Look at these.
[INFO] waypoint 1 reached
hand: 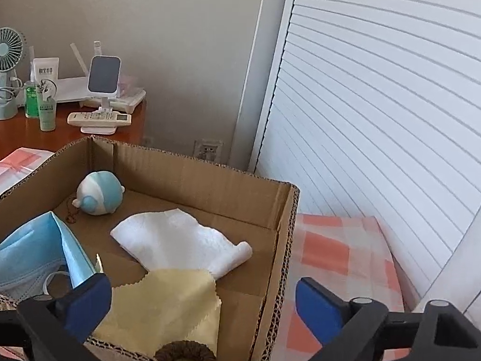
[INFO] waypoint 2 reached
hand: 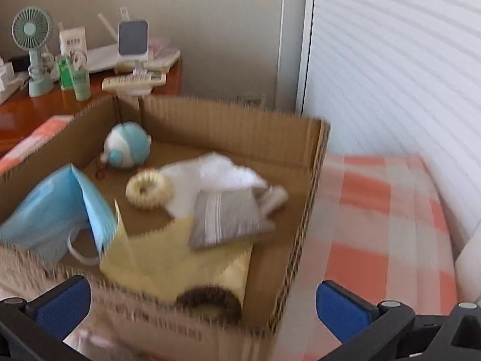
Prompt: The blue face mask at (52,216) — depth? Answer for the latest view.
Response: Around 10.5 inches.

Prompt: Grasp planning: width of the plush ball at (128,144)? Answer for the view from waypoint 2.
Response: Looks like 1.9 inches.

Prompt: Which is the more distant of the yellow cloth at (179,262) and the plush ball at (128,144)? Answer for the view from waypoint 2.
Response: It would be the plush ball.

